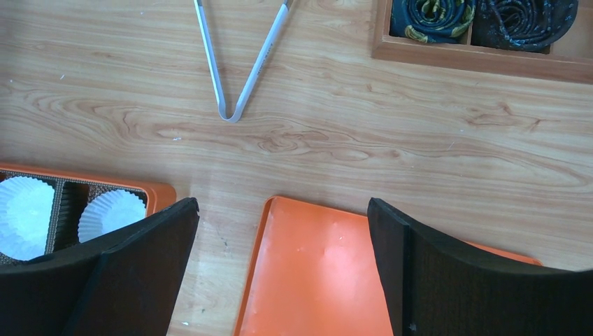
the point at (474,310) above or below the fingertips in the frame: below
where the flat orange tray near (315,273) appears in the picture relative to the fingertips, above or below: below
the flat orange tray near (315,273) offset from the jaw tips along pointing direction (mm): 50
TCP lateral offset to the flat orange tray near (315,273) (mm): 30 right
